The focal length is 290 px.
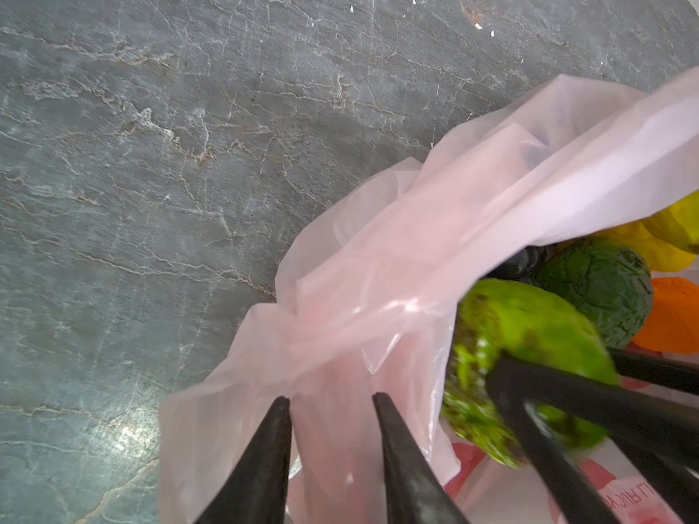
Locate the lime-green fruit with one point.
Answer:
(526, 326)

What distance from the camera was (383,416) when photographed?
8.0 centimetres

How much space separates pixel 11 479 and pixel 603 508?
0.673 ft

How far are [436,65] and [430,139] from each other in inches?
2.19

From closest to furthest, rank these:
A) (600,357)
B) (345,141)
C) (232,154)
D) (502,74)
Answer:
(600,357), (232,154), (345,141), (502,74)

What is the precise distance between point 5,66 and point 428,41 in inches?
9.50

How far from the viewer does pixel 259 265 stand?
0.154m

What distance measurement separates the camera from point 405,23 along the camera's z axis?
0.205m

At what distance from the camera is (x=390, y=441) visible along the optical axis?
7.4 centimetres

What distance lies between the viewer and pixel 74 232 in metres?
0.125

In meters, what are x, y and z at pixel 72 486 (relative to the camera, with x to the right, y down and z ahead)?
(-0.115, 0.087, 0.118)

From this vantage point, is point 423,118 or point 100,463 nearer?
point 100,463

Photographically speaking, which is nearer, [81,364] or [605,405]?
[605,405]

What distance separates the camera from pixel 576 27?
278mm

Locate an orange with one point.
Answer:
(680, 318)

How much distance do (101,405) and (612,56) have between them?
1.549 feet

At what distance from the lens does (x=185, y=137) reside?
14.6 cm

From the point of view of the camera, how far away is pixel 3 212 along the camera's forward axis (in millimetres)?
116

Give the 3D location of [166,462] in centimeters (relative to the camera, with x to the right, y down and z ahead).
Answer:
(-8.3, 8.4, 13.1)
